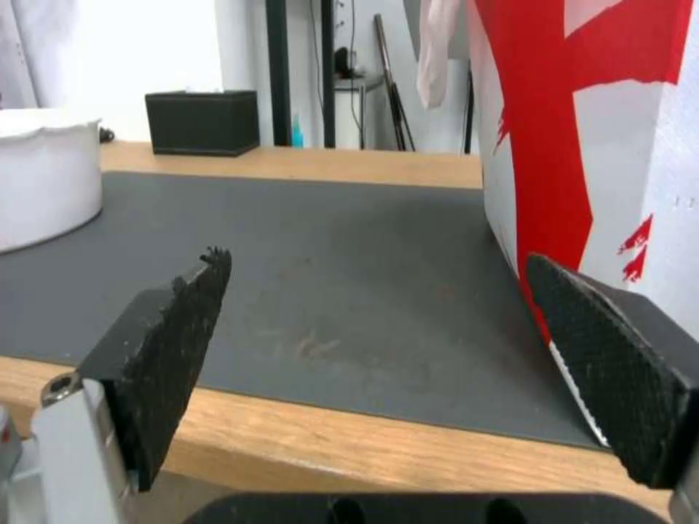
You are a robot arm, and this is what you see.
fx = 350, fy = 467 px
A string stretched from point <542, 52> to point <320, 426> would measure 199 mm.
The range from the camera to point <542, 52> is 191 mm.
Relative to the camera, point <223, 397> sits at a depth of 220 mm.
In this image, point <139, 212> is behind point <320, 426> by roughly 274 mm.
